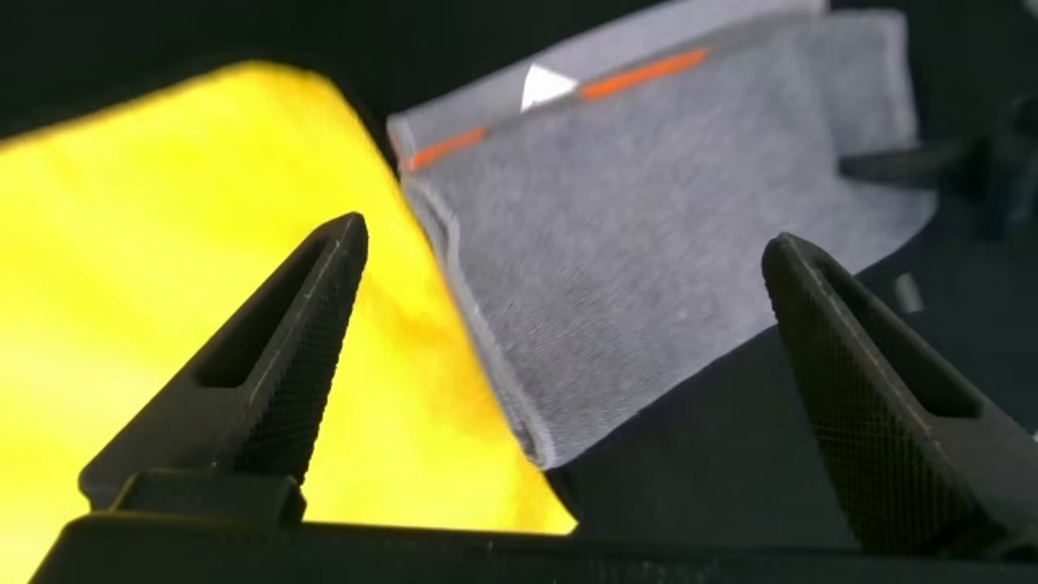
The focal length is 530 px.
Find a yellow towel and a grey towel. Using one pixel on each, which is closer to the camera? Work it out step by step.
Yellow towel: at (167, 193), depth ≈ 22.6 cm
Grey towel: at (604, 216), depth ≈ 29.2 cm
Depths: 22.6 < 29.2
Answer: yellow towel
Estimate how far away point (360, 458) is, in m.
0.244
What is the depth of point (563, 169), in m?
0.285
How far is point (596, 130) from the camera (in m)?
0.293
